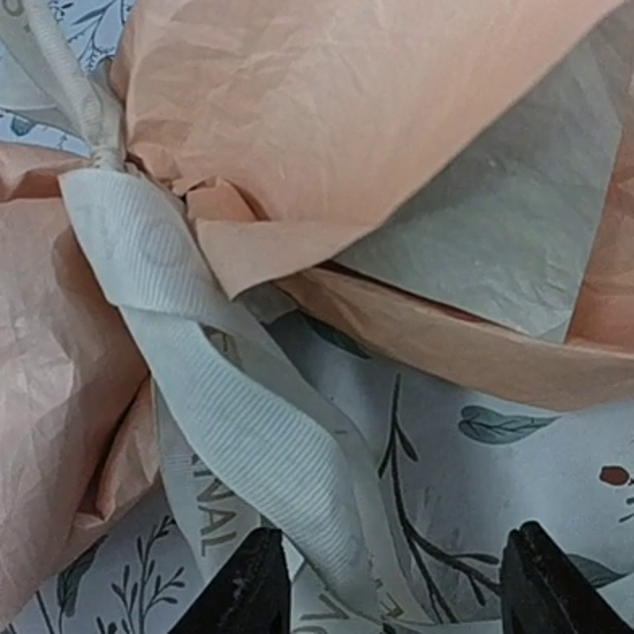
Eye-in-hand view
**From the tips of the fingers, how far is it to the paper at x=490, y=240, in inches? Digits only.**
2.3

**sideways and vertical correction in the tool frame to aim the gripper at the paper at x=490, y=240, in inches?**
0.6 to the right and 2.0 up

